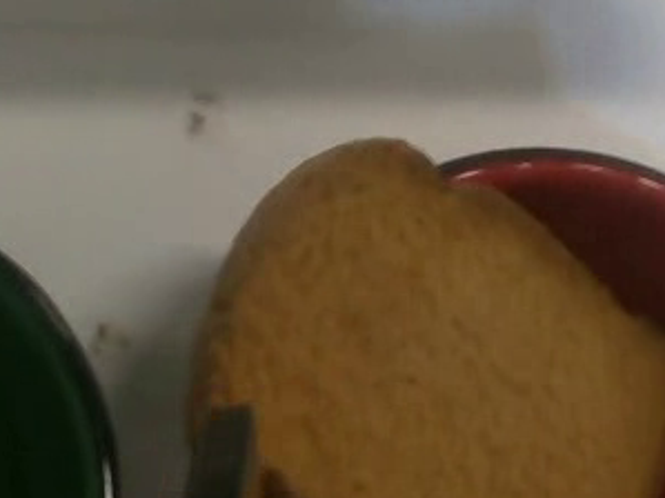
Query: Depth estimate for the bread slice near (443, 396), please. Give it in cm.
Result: 32.0
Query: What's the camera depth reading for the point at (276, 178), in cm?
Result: 40.0
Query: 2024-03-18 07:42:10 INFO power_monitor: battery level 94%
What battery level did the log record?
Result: The log recorded a battery level of 94%.
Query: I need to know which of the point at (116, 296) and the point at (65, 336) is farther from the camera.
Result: point at (116, 296)
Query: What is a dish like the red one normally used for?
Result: Holding or serving food
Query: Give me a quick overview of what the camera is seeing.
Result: A large tan-brown item with a speckled surface fills much of the view, partly covering a red dish with a dark rim. Part of a dark green dish shows at the left edge. They are on a pale surface with a few small brown marks, and the picture is rather blurry.
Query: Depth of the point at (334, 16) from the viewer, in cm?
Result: 41.7
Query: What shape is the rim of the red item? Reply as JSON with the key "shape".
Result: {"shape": "curved"}
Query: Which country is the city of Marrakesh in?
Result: Marrakesh is in Morocco.
